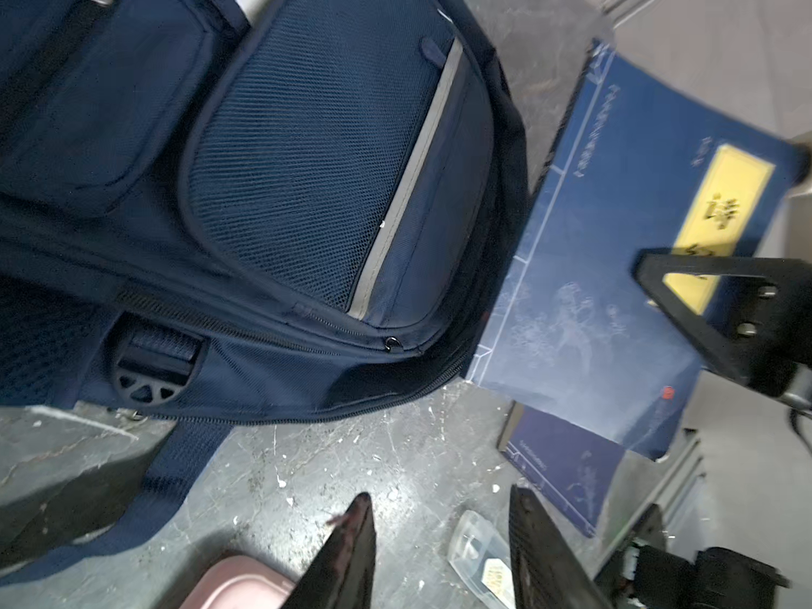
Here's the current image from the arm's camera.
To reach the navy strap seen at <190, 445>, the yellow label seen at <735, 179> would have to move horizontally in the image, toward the left.
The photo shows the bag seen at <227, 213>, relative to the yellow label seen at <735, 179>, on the left.
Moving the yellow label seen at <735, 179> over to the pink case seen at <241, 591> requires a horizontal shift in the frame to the left.
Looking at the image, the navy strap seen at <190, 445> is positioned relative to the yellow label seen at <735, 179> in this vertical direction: down.
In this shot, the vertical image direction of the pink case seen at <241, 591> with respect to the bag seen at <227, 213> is down.
